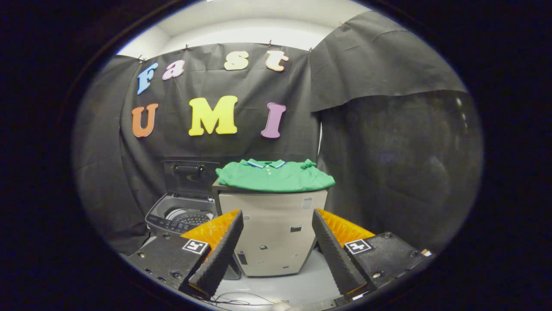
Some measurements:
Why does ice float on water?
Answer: Ice floats because it is less dense than liquid water.
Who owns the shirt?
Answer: The photo doesn't show who owns the shirt.
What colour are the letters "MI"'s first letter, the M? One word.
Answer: Yellow
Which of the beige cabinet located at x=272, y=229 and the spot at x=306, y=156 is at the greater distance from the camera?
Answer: spot at x=306, y=156
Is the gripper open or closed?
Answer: The gripper is open.
